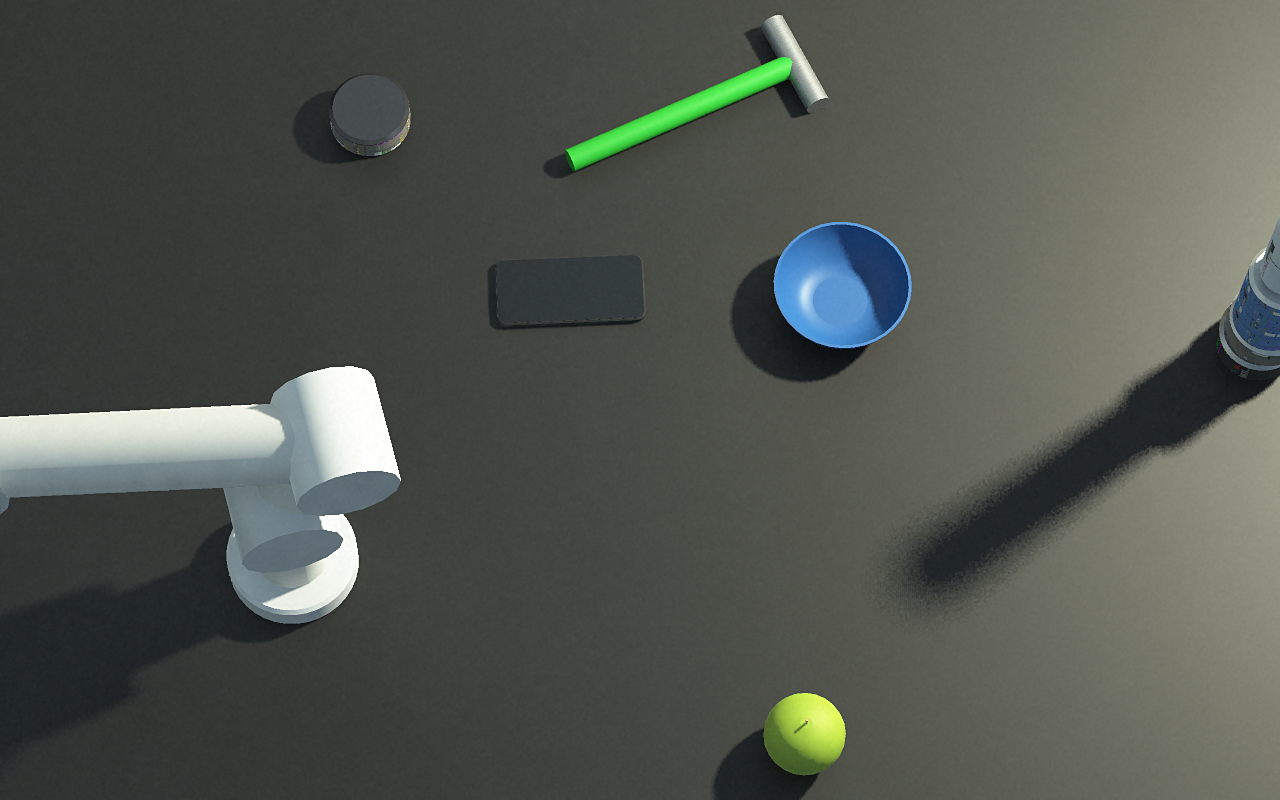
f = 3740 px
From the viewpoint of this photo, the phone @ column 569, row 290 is 3.90 metres away.
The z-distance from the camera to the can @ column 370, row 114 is 3.94 metres.
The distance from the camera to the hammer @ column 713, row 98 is 3.97 metres.
